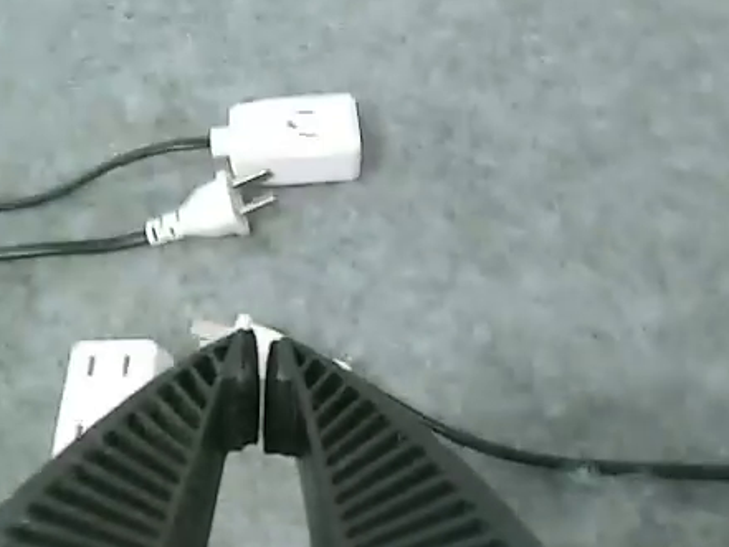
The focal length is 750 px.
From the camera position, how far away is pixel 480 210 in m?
0.27

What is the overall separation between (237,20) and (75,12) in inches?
3.54

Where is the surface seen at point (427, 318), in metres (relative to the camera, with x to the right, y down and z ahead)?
(0.020, 0.015, 0.251)

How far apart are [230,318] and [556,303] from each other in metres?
0.11

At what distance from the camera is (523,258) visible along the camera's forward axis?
25.7 cm

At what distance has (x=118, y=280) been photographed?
27.6cm

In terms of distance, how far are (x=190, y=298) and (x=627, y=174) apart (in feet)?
0.52

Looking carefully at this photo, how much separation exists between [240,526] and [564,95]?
0.19 m

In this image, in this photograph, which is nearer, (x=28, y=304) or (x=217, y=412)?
(x=217, y=412)

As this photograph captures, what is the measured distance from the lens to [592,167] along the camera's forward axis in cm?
27.1

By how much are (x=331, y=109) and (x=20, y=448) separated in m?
0.16

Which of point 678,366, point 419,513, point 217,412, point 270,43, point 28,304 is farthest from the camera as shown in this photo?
point 270,43

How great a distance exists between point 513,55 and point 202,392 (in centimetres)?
23.2

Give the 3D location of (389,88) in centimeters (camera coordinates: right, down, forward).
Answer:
(1.0, -7.5, 30.3)

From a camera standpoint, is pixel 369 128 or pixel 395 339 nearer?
pixel 395 339

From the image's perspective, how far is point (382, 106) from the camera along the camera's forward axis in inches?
11.78

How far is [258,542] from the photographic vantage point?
0.737 ft

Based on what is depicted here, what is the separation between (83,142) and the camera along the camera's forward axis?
1.029 feet

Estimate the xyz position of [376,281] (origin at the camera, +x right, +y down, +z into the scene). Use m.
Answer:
(0.004, 0.003, 0.260)

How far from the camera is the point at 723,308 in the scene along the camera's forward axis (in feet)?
0.79

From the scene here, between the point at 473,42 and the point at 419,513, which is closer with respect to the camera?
the point at 419,513

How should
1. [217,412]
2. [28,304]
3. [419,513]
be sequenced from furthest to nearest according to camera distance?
[28,304], [217,412], [419,513]

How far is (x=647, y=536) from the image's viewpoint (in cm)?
21.4
